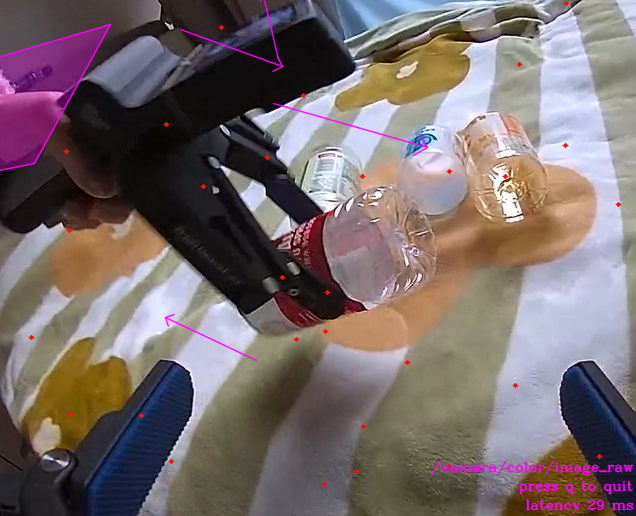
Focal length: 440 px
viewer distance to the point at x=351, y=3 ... 1215 mm
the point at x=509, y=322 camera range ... 241 mm
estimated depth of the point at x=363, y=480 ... 216 mm
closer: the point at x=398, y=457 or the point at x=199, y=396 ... The point at x=398, y=457
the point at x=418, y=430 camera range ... 216 mm
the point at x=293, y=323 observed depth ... 251 mm
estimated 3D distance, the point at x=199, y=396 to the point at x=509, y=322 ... 236 mm
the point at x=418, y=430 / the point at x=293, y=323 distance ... 92 mm
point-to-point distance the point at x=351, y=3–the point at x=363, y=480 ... 1359 mm
